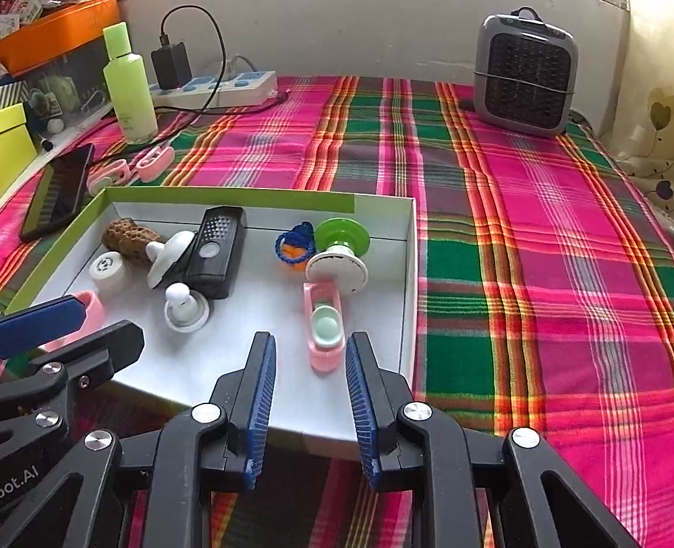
What depth does the camera see pixel x=141, y=471 at in inches? Leave out the unit.
Answer: 2.4
Range to pixel x=382, y=418 in inches? Leave out the unit.
Answer: 3.2
Tell me the distance between pixel x=574, y=263 and the white knob seen at x=184, y=306. Use inches. Leave out the unit.
Answer: 10.2
Which one is more distant from the lens: pixel x=246, y=523 or the black remote seen at x=216, y=253?
Answer: black remote seen at x=216, y=253
I'd like the distance from the camera to the white knob seen at x=184, y=306. Use inches. Leave out the unit.
Answer: 7.2
For this image, determine the depth of pixel x=384, y=172. Use inches. Leave out the unit.
Answer: 11.6
